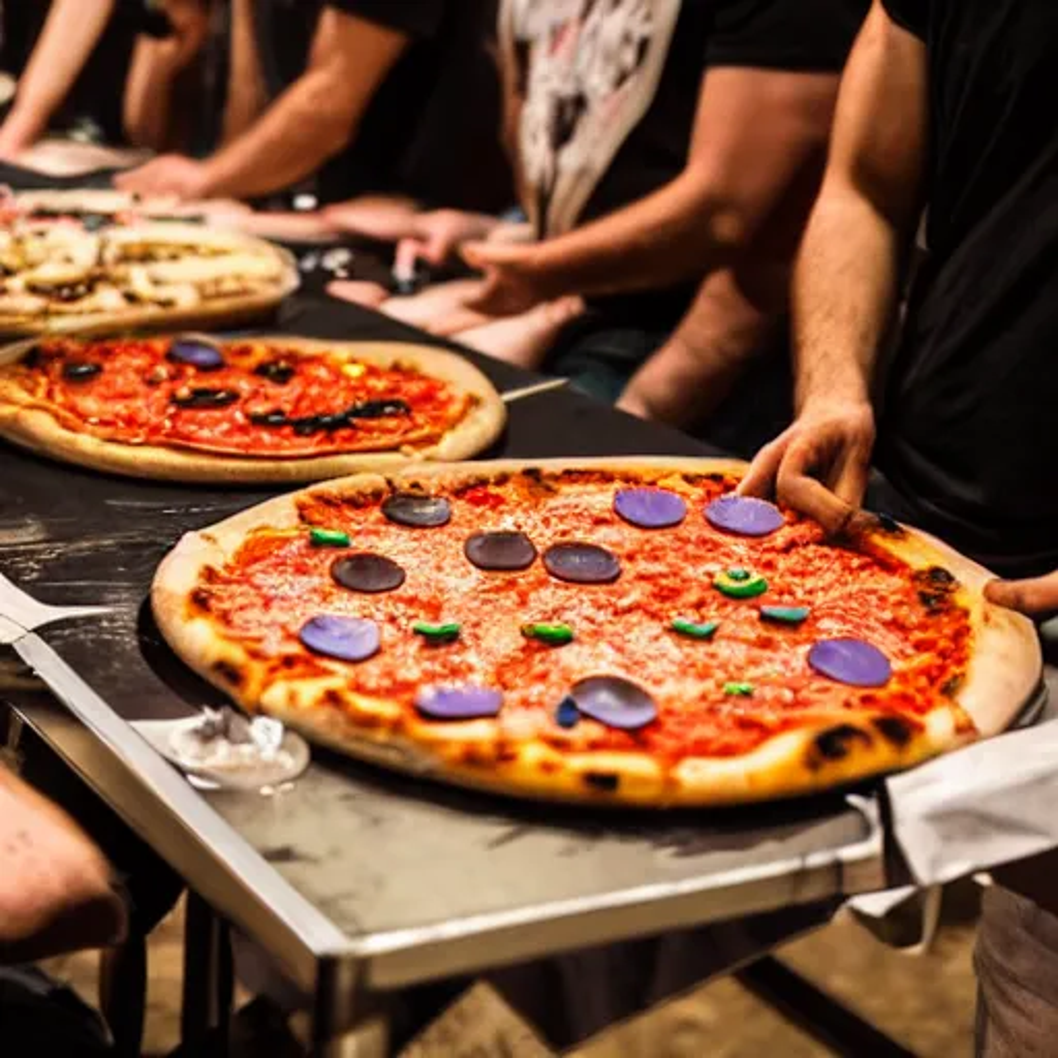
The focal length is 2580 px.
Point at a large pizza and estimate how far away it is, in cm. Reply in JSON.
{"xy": [594, 633], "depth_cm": 131.1}
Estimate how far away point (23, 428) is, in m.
1.534
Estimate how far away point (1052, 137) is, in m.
1.458
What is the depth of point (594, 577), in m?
1.366
